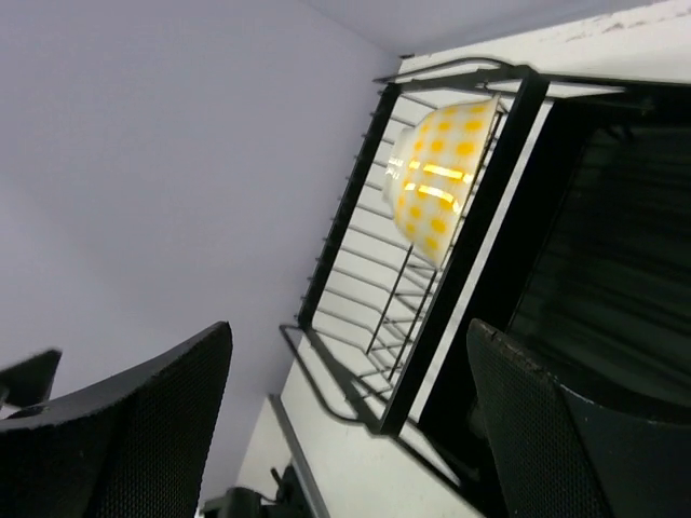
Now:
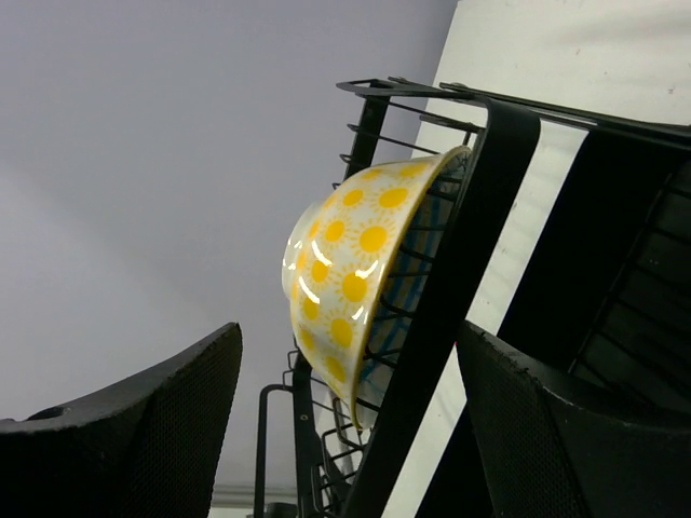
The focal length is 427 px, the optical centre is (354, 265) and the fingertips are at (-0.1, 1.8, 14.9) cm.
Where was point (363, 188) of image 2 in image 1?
[449, 120]
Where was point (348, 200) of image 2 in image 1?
[441, 127]
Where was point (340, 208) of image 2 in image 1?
[437, 132]
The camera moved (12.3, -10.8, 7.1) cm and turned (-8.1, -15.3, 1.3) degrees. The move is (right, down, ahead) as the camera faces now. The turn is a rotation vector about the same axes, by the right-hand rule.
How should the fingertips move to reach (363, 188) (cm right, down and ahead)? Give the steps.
Same point in image 1: (449, 120)
Lens distortion: small
With the camera's turn undone = (449, 120) rotated by (8.1, 15.3, -1.3) degrees = (586, 24)
Shift in x = 586 - 363 = 223 px
Pixels from centre = 586 - 354 = 232 px
Depth = (focal length × move right - pixels from centre × move ahead) / shift = (427 × 12.3 - 232 × 7.1) / 223 = (5252.1 - 1647.2) / 223 = 3604.9 / 223 = 16.2 cm
Right of the camera = (x - centre x) × depth / focal length = (363 - 354) × 16.2 / 427 = 0.3 cm
Down from the camera = (y - centre y) × depth / focal length = (188 - 265) × 16.2 / 427 = -2.9 cm
Offset = (right, down, depth) - fingertips = (0.3, -2.9, 16.2) - (-0.1, 1.8, 14.9) = (0.4, -4.7, 1.3) cm
Between the fingers? no
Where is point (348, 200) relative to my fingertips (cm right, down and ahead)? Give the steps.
Same point in image 1: (441, 127)
Lens distortion: small
With the camera's turn undone = (441, 127) rotated by (8.1, 15.3, -1.3) degrees = (576, 34)
Shift in x = 576 - 348 = 228 px
Pixels from centre = 576 - 354 = 222 px
Depth = (focal length × move right - pixels from centre × move ahead) / shift = (427 × 12.3 - 222 × 7.1) / 228 = (5252.1 - 1576.2) / 228 = 3675.9 / 228 = 16.1 cm
Right of the camera = (x - centre x) × depth / focal length = (348 - 354) × 16.1 / 427 = -0.2 cm
Down from the camera = (y - centre y) × depth / focal length = (200 - 265) × 16.1 / 427 = -2.5 cm
Offset = (right, down, depth) - fingertips = (-0.2, -2.5, 16.1) - (-0.1, 1.8, 14.9) = (-0.1, -4.3, 1.2) cm
Between the fingers? no
